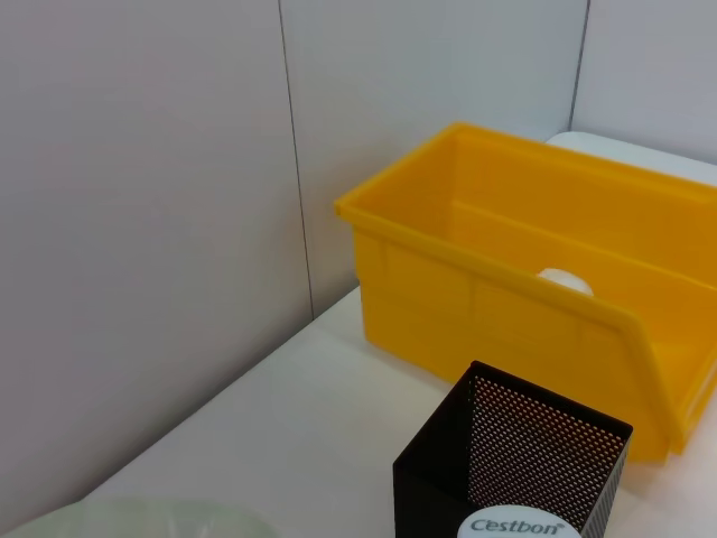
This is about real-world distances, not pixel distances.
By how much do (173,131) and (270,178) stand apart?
8.2 cm

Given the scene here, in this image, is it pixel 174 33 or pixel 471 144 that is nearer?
pixel 174 33

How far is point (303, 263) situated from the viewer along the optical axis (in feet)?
1.60

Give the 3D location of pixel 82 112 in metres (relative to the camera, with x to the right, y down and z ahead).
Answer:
(-0.125, -0.075, 0.322)

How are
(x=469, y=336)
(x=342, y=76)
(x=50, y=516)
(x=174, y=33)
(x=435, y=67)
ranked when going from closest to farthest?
(x=50, y=516)
(x=174, y=33)
(x=469, y=336)
(x=342, y=76)
(x=435, y=67)

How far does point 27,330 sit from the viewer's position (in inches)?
13.46

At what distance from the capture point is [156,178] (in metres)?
0.37

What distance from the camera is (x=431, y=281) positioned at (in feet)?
1.28

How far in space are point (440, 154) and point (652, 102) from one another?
1.064ft

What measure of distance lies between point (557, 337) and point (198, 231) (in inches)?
8.29

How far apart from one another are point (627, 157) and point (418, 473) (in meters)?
0.50

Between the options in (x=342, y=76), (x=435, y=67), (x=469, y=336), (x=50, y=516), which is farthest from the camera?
(x=435, y=67)

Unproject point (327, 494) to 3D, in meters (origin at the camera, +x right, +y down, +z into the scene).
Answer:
(-0.013, 0.125, 0.383)

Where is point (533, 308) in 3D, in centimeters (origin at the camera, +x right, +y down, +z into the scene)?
(9.4, 1.9, 35.2)

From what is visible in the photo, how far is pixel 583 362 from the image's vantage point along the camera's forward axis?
35.2 centimetres

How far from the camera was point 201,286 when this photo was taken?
0.42 metres

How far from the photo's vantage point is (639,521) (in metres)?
0.36

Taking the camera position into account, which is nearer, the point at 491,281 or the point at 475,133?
the point at 491,281

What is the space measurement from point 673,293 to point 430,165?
17.4 centimetres

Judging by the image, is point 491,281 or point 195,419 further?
point 195,419

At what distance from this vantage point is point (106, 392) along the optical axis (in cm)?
39.5

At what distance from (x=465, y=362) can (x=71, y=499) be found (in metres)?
0.25

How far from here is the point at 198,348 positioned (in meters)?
0.44
